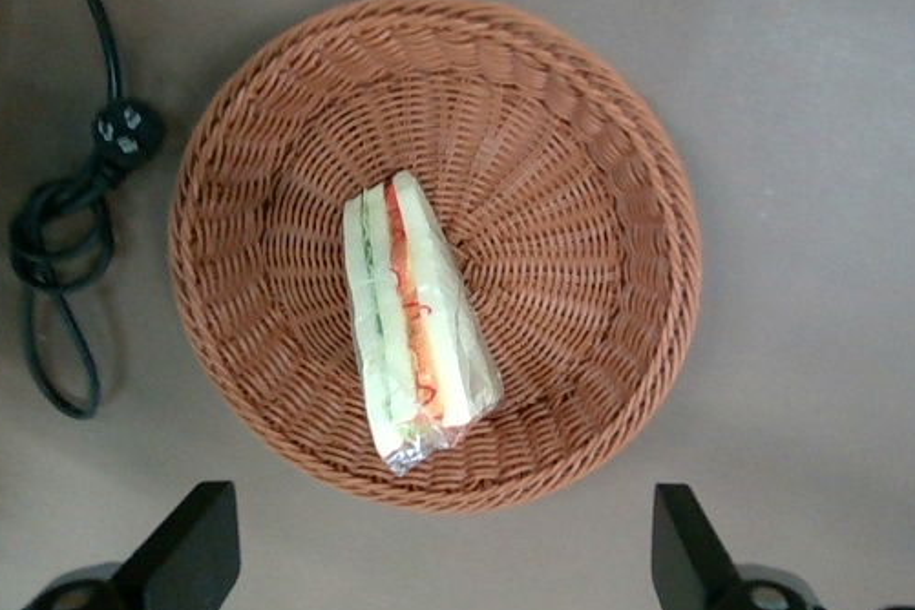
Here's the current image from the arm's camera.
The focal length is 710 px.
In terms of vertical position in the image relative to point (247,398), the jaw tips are further down.
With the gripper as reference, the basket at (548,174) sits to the right.
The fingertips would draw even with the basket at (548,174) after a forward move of 25.3 centimetres.
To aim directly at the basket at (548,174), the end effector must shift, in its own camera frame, up.
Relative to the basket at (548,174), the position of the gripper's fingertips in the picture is lower.
